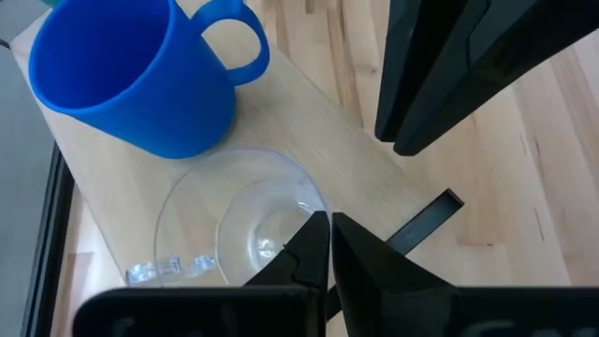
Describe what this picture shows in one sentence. A blue mug and a clear cup sit on a pale wooden surface, with black gripper parts reaching into view.
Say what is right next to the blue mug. A clear, see-through cup is next to the blue mug.
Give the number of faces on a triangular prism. Five faces
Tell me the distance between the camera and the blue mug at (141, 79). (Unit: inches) 6.2
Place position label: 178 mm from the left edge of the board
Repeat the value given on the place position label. The label gives 178 mm.
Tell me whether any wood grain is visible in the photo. Yes, it is.
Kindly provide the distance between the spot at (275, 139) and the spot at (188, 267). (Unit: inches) 4.9
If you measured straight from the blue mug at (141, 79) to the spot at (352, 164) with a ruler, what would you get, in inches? 5.9
